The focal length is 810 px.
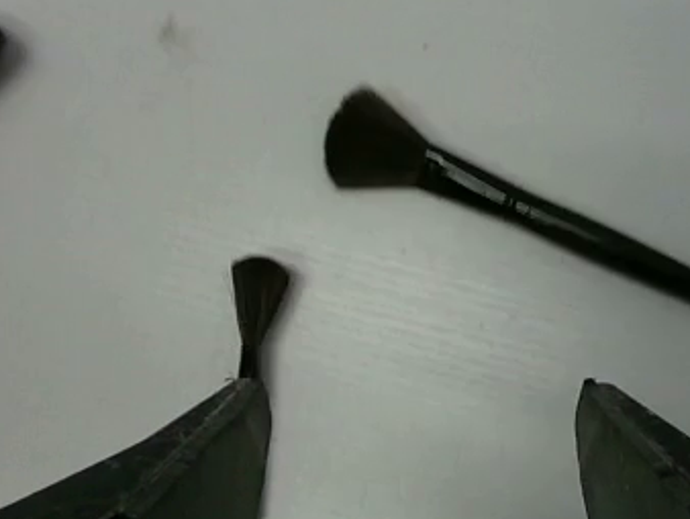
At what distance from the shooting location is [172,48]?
34.6 cm

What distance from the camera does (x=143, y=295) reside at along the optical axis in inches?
13.05

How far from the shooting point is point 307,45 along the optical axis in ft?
1.089

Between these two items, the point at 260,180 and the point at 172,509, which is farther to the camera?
the point at 260,180

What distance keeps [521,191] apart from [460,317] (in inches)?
2.06

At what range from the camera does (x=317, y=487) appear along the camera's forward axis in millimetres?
303

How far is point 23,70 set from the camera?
14.19 inches

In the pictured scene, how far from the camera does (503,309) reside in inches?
11.69

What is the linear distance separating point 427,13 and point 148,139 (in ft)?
0.412

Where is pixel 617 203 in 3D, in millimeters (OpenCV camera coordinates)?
(102, -21, 293)

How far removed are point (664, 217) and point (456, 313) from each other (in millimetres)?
85

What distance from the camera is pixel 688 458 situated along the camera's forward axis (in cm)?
9.7

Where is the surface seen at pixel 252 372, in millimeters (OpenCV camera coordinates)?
(-35, 43, 308)

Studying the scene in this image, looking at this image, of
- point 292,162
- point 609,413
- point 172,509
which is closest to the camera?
point 172,509

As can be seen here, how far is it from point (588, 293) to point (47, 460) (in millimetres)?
223

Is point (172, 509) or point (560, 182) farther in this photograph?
point (560, 182)

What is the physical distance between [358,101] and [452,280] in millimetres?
76

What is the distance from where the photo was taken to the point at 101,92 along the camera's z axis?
0.350 metres

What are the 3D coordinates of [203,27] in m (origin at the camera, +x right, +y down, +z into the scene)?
(-0.058, -0.096, 0.344)

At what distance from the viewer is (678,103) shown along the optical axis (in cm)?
29.4

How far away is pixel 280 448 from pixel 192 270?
0.079 m

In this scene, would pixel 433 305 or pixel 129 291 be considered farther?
pixel 129 291

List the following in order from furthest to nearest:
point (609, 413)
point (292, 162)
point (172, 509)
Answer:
point (292, 162) → point (609, 413) → point (172, 509)
